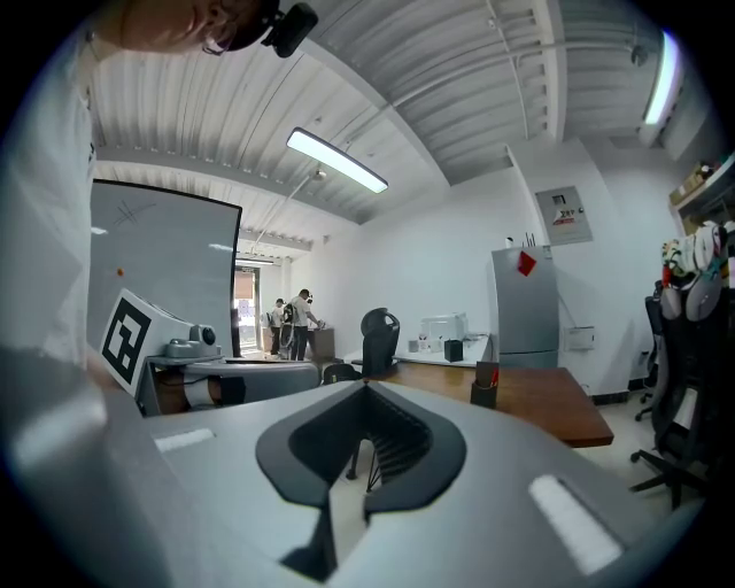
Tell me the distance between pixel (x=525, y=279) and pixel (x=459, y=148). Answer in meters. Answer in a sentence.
The real-world distance between pixel (x=525, y=279) and pixel (x=459, y=148) is approximately 1.79m.
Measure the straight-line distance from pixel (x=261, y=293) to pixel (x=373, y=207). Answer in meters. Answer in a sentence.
The real-world distance between pixel (x=261, y=293) and pixel (x=373, y=207) is approximately 3.73m.
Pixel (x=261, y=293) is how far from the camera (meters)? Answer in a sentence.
Relative to the camera, pixel (x=261, y=293) sits at a depth of 4.36m.
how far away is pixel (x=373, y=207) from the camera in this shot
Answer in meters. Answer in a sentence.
As far as I can tell, pixel (x=373, y=207) is 2.84m from the camera.
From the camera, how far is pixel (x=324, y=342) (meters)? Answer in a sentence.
From where the picture was taken, pixel (x=324, y=342) is about 3.37m away.
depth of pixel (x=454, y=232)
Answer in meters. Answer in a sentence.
The scene depth at pixel (x=454, y=232) is 2.03m.
